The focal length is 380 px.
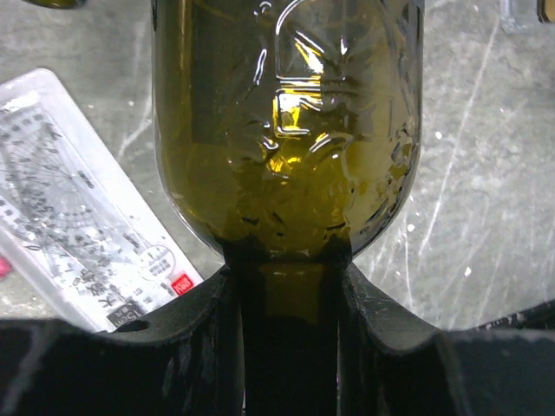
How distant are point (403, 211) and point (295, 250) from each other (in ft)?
0.927

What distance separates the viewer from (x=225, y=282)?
0.106 meters

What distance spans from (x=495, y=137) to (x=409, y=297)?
0.651 feet

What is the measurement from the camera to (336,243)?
94 millimetres

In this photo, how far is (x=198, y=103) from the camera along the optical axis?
0.081 meters

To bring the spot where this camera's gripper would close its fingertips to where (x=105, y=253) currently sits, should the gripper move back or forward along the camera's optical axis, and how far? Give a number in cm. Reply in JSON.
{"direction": "forward", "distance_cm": 10.3}

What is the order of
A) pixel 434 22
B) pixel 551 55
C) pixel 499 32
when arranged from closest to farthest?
pixel 434 22 → pixel 499 32 → pixel 551 55

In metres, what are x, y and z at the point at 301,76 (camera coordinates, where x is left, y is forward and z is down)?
(-0.005, 0.078, -0.027)

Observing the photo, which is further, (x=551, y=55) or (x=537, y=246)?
(x=537, y=246)

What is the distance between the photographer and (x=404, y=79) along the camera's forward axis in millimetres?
88

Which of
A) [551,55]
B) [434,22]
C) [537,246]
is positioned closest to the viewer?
[434,22]

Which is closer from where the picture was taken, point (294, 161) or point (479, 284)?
point (294, 161)

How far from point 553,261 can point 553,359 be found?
561mm

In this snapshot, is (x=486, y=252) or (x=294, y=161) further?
(x=486, y=252)

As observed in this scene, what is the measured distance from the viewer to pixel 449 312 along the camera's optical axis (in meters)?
0.398

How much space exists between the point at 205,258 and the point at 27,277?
0.107 meters

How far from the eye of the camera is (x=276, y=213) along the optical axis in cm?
8.6

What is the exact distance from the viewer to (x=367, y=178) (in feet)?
0.292

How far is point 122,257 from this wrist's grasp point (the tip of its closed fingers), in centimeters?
15.3

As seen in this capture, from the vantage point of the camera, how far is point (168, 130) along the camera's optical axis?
86mm

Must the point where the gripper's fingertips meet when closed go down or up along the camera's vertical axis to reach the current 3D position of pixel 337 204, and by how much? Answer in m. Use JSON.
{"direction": "up", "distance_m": 0.019}

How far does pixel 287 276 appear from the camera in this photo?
97 mm

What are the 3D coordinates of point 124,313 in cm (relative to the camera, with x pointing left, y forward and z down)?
(10.2, 26.0, 7.1)

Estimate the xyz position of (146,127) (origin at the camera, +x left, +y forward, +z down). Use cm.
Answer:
(8.5, 25.3, -5.2)

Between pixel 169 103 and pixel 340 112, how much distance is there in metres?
0.037

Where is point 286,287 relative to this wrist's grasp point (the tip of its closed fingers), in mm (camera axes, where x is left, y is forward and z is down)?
(5, -51, 2)

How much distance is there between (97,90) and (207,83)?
0.629 ft
